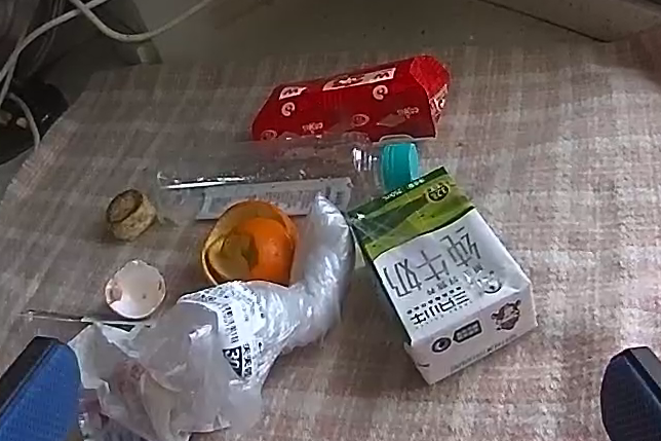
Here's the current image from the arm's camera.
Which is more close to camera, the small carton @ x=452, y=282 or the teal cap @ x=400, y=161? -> The small carton.
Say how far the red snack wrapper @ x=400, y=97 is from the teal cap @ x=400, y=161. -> 2.0 in.
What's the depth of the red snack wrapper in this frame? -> 16.9 in.
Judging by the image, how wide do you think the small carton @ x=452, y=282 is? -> 2.6 in.
